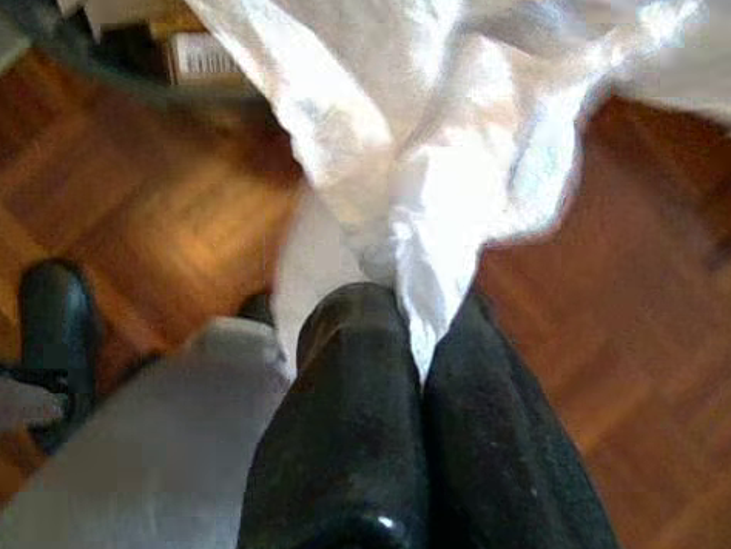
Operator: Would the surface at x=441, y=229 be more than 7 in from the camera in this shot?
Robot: No.
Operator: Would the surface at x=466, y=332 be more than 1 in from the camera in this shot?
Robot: Yes.
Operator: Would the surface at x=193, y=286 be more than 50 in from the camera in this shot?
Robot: No.
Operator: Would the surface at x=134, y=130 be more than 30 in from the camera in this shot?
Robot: No.
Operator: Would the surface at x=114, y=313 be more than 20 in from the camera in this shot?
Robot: Yes.
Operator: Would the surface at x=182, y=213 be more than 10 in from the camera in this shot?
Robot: Yes.
